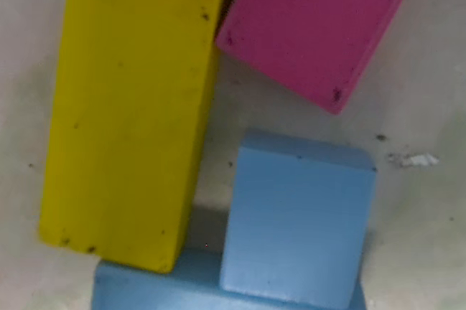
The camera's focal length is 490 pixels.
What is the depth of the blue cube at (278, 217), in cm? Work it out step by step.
True span ≈ 2.8 cm
Endpoints: (230, 209), (366, 233)
Span in pixels = √((366 - 230)² + (233 - 209)²) = 138 px
Depth = focal length × true span / span in pixels = 490 × 2.8 / 138 = 9.9 cm
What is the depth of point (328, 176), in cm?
9.9
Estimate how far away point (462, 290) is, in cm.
11.8
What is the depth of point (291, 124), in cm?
11.2
